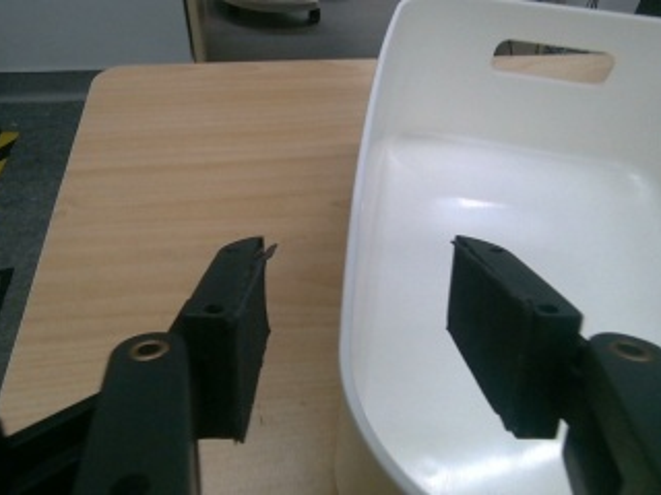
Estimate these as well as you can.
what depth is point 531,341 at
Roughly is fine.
around 3 inches
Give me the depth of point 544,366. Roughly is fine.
around 3 inches
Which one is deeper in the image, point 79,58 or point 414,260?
point 79,58
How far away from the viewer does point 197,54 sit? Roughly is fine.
around 54 inches
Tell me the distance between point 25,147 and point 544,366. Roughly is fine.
around 57 inches
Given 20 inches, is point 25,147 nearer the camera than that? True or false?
false
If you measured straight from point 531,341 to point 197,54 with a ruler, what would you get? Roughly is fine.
around 60 inches
